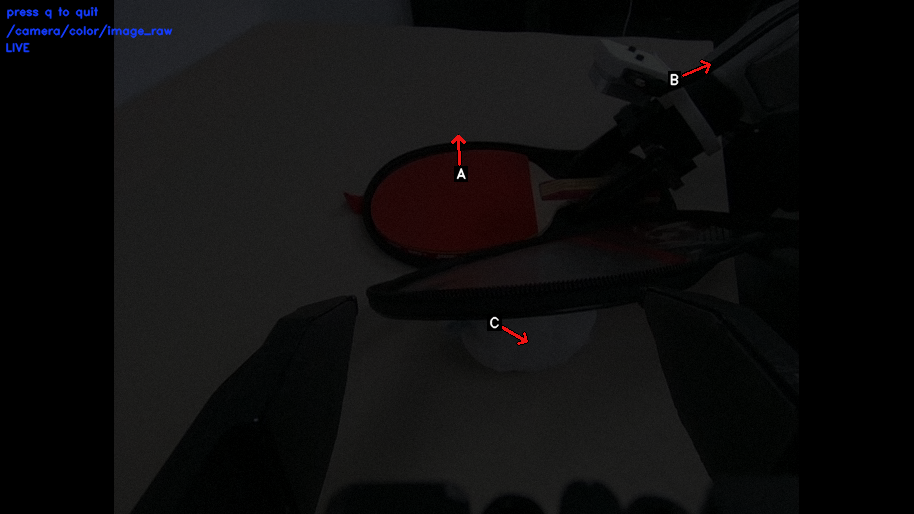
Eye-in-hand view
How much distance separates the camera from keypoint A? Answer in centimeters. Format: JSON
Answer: {"estimate_cm": 42.5}
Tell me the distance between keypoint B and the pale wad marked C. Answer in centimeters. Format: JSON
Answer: {"estimate_cm": 19.9}
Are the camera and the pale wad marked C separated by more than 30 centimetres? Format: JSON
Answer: {"estimate": false}
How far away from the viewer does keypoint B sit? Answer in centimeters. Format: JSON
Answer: {"estimate_cm": 25.0}
